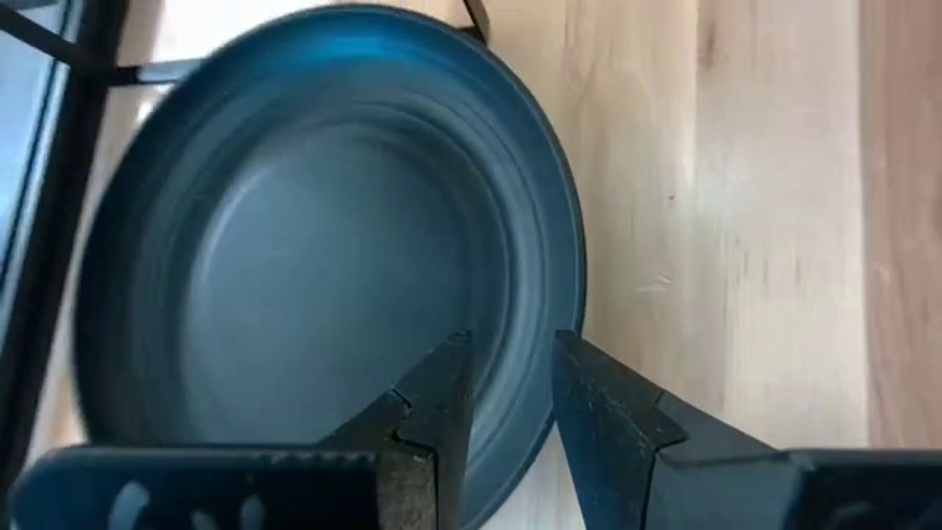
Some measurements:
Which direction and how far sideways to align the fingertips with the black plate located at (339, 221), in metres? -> Probably 0.062 metres to the left.
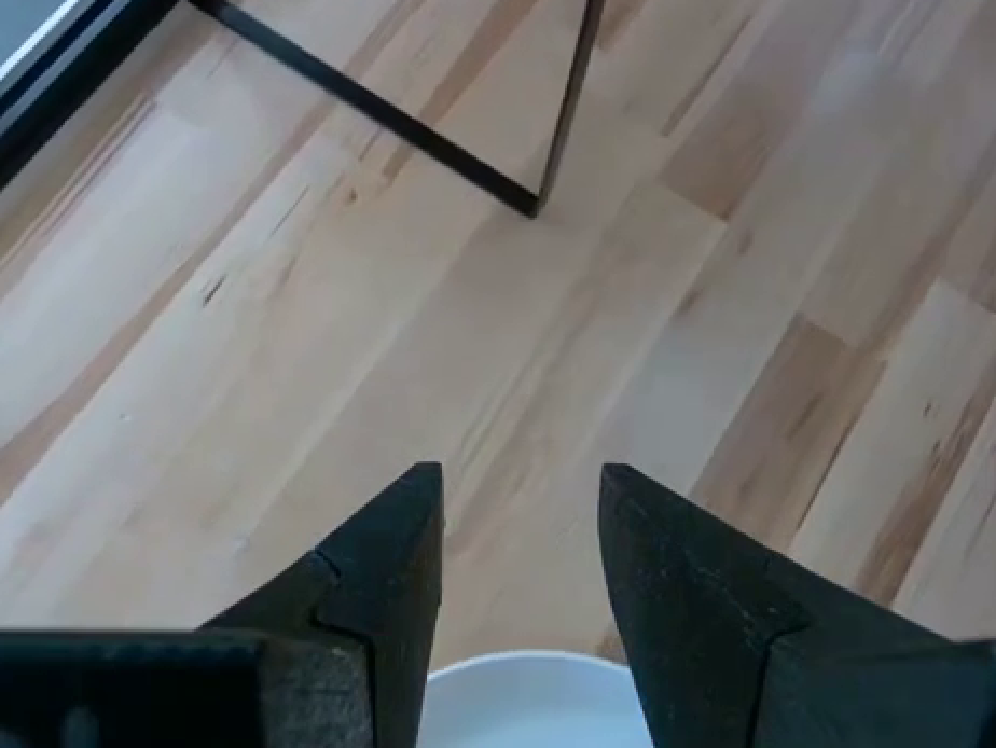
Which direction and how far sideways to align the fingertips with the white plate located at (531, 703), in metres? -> Probably 0.014 metres to the right.
